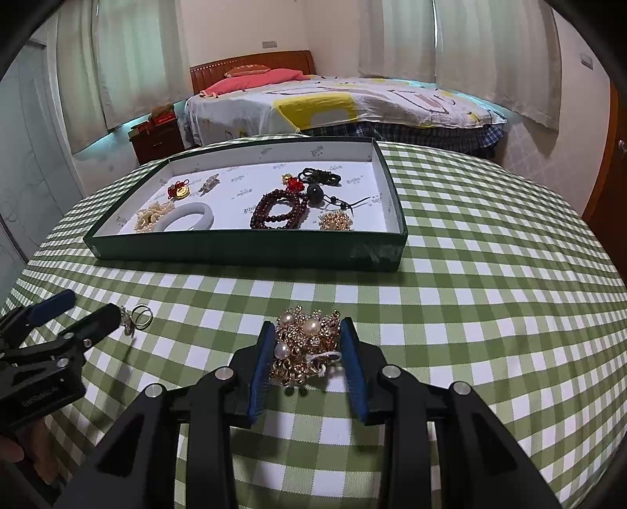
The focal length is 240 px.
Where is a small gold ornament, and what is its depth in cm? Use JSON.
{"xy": [336, 222], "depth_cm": 19.5}
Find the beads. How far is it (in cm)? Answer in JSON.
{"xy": [280, 212], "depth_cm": 22.3}
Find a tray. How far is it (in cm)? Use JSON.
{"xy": [242, 250], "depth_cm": 16.4}
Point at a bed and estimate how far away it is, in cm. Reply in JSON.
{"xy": [333, 106], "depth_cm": 48.3}
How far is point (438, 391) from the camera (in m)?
0.066
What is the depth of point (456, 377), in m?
0.104
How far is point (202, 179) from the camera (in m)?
0.309
